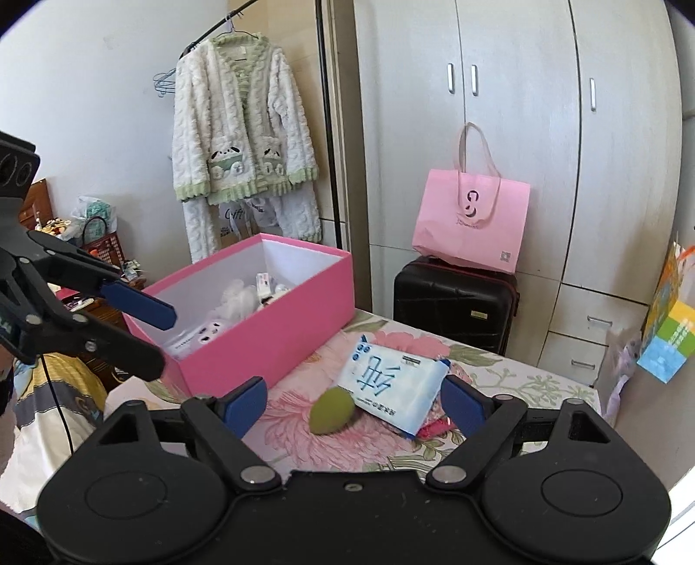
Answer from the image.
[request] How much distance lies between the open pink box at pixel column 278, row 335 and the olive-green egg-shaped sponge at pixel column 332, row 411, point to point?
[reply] 11.4 centimeters or so.
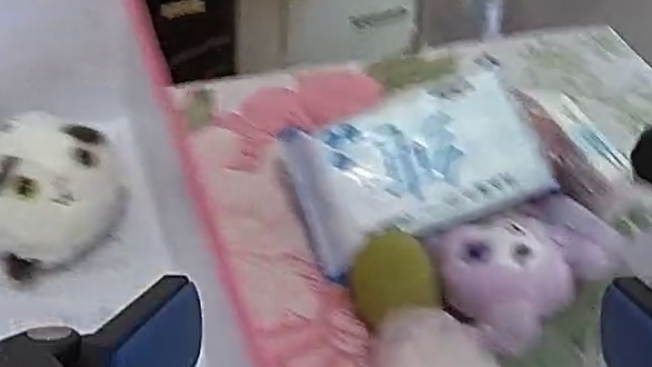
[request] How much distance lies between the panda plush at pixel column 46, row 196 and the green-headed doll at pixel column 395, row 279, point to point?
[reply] 16.4 centimeters or so.
